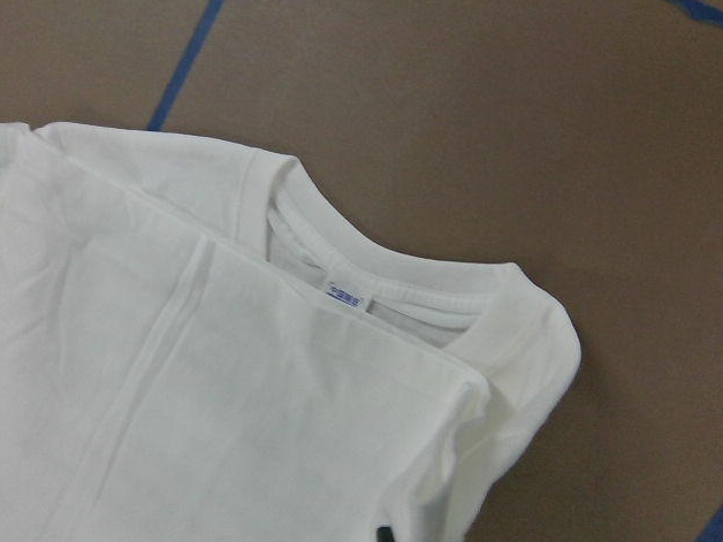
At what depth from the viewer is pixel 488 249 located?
29.2cm

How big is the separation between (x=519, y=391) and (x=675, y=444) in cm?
8.2

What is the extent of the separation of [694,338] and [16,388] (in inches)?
16.90

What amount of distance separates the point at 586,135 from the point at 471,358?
5.24 inches

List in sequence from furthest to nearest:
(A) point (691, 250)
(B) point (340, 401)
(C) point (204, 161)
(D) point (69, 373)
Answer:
(D) point (69, 373)
(C) point (204, 161)
(B) point (340, 401)
(A) point (691, 250)

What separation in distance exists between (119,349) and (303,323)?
5.30 inches

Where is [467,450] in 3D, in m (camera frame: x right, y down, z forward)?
(0.051, 0.087, 0.257)

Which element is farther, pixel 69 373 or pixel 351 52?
pixel 69 373

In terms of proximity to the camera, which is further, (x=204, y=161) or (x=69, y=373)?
(x=69, y=373)

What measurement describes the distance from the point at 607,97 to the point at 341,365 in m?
0.205

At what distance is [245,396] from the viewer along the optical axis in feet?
1.070

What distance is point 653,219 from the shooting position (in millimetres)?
272

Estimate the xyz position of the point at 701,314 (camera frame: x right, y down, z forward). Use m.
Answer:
(0.170, 0.022, 0.265)

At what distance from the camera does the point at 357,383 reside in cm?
30.5

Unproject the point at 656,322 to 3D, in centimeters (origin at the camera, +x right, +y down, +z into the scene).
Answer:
(15.0, 2.6, 27.0)

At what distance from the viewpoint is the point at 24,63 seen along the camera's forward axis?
14.97 inches

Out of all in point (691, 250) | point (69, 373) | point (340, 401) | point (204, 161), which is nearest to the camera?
point (691, 250)

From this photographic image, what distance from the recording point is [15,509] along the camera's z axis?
1.227 feet

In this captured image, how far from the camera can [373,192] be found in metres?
0.309

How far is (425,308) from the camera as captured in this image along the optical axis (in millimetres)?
297

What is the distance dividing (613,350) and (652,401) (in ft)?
0.102

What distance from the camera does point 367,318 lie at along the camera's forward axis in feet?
0.999

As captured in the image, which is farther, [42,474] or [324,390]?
[42,474]
